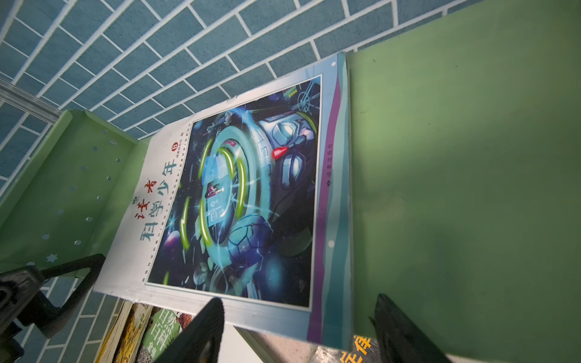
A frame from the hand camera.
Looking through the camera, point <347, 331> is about 98mm away.
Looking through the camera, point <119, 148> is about 320mm away.
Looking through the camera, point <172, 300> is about 154mm away.
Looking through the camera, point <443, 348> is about 84mm away.
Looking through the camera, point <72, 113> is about 274mm away.
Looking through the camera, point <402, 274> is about 102mm away.
